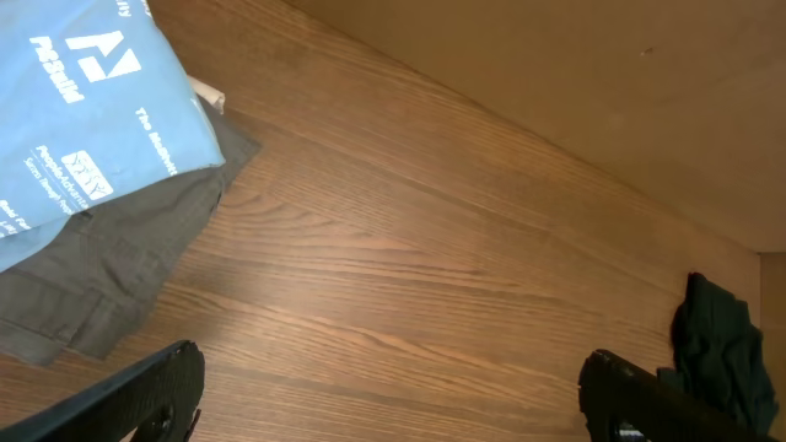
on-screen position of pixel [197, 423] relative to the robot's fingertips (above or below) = Below.
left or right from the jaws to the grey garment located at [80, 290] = Left.
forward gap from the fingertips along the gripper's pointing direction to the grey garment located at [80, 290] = 20.0 cm.
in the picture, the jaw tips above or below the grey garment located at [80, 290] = Below.
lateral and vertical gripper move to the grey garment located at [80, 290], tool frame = Left: 26.3 cm, down: 12.4 cm.
